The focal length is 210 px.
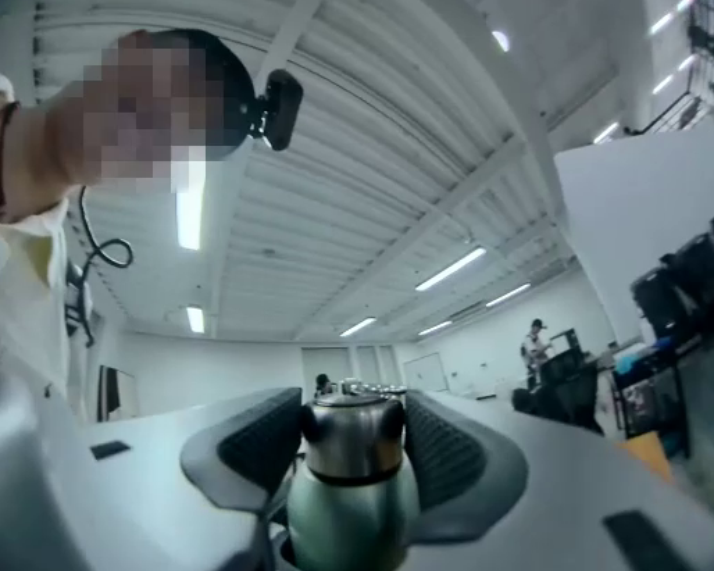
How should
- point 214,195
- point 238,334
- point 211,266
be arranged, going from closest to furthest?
point 214,195 → point 211,266 → point 238,334

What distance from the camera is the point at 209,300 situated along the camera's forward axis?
306.7cm

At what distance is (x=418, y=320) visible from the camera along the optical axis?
5488mm

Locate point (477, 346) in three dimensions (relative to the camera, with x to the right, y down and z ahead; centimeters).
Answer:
(327.4, 167.2, 516.7)

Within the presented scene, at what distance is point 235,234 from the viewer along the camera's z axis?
2.011 m

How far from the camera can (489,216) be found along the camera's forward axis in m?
2.467

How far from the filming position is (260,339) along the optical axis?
462.1 cm

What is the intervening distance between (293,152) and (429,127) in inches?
43.15

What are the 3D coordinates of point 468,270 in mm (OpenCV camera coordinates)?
(2119, -286, 3701)

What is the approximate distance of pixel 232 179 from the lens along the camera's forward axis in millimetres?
1477

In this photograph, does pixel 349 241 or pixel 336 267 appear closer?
pixel 349 241

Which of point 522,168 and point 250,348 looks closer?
point 522,168

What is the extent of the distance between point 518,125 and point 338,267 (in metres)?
2.576

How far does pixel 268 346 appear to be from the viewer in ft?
15.421

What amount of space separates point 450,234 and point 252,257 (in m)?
2.606

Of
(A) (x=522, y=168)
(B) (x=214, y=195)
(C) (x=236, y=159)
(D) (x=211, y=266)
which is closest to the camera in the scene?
(C) (x=236, y=159)

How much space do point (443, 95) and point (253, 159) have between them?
152.5 centimetres

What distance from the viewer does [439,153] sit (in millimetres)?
1609

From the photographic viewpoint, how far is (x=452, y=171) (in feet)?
5.881

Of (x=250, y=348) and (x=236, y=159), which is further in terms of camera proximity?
(x=250, y=348)

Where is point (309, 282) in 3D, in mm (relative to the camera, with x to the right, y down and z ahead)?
(-737, -41, 3177)

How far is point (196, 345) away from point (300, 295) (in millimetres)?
2791

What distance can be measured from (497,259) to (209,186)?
4.232 metres
